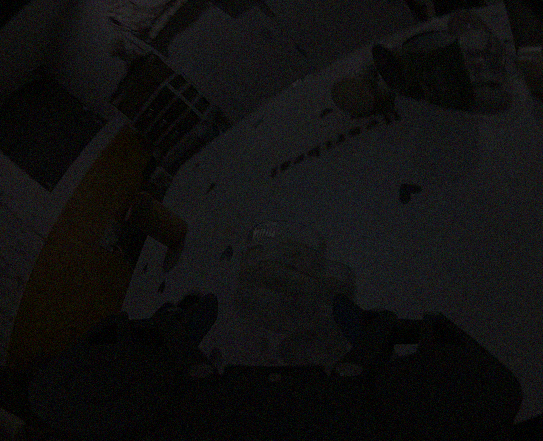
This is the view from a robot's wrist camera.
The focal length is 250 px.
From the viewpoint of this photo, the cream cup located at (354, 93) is 289 mm away.
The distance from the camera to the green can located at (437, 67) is 182 mm.
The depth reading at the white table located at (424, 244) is 180 mm.
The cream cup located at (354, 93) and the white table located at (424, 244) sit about 227 mm from each other.
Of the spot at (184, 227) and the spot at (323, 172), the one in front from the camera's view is the spot at (323, 172).
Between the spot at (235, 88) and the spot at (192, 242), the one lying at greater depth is the spot at (235, 88).
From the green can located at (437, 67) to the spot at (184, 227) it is 497 mm.
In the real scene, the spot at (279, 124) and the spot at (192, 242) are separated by 289 mm, point to point.
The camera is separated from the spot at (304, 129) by 402 mm.
